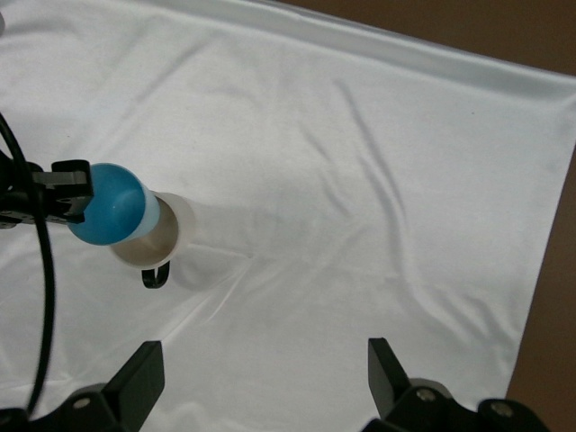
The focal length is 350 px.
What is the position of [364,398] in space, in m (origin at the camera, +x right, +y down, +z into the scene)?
(0.110, 0.269, 0.514)

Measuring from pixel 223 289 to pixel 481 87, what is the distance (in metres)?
0.461

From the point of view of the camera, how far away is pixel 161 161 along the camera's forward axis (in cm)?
48.6

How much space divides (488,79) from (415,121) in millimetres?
117

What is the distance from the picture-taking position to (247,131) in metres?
0.484

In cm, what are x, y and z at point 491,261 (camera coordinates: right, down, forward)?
(29.2, 6.4, 50.0)

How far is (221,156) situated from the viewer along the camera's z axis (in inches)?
19.12

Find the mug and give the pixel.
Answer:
(164,237)

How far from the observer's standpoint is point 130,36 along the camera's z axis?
47.3 centimetres

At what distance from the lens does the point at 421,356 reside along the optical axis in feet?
1.673

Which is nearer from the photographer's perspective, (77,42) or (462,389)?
(77,42)

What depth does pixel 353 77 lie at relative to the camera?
1.574 feet

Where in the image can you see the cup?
(108,205)

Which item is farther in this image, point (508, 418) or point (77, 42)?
point (77, 42)

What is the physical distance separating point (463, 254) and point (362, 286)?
0.505ft

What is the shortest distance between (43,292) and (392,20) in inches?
24.69

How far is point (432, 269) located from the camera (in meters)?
0.501

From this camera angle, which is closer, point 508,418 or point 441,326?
point 508,418

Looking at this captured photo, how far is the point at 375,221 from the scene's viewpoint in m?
0.495
